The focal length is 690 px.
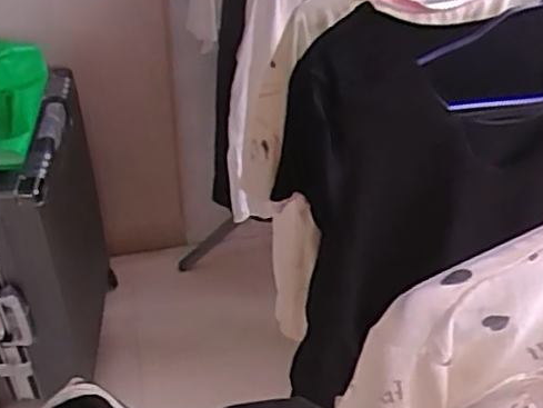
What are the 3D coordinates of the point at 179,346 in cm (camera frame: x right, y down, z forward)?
(-22.1, 34.0, 165.1)

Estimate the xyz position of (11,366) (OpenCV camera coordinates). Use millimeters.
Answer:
(-513, 320, 1344)

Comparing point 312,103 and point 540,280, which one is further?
point 312,103

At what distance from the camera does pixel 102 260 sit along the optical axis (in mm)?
1571

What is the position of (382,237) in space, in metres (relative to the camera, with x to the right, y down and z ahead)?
(0.129, 0.039, 0.818)

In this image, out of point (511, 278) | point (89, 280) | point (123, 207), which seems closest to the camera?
point (511, 278)

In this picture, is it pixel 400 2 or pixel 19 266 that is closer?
pixel 400 2

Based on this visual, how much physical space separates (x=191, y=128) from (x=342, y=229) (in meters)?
0.771

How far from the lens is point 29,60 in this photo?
113.1 cm

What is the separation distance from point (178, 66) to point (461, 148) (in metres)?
0.771

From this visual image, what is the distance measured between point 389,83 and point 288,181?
21.6 centimetres

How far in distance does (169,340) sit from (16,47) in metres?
0.816

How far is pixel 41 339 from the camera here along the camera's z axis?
4.340 ft

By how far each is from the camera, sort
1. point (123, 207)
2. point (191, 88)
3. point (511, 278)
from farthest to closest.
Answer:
point (123, 207), point (191, 88), point (511, 278)

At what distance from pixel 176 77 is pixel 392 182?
762 mm

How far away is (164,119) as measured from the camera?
5.101 ft

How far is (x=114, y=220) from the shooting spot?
1817mm

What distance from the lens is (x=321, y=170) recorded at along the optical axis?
0.804m

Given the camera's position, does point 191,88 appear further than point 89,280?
No

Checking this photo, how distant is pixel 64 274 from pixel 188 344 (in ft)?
1.109

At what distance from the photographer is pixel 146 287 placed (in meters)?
1.722

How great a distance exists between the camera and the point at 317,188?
82.1 centimetres

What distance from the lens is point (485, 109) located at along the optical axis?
2.324ft
